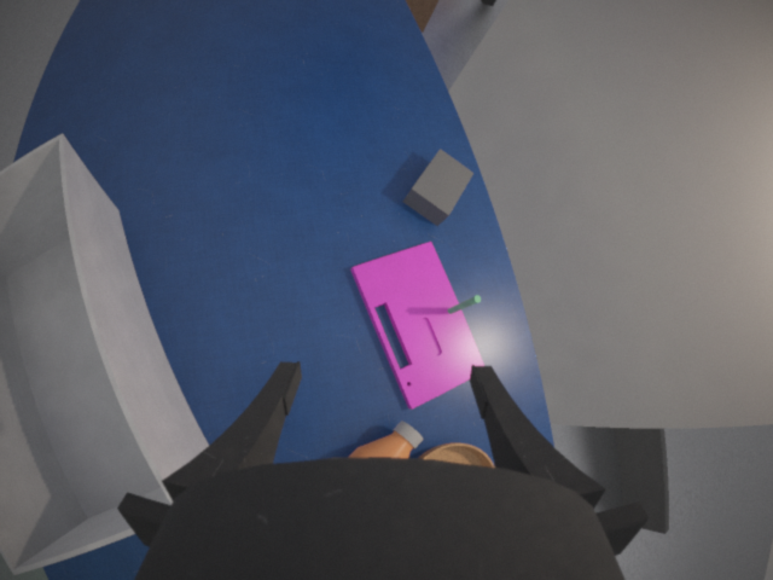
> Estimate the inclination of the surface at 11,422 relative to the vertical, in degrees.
0 degrees.
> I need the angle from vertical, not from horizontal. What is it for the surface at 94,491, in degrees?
90 degrees.
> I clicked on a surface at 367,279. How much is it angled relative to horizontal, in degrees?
0 degrees.
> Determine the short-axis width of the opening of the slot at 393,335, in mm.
16 mm.
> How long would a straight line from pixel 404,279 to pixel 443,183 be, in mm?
135 mm.
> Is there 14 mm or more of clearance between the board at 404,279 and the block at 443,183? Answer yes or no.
Yes.
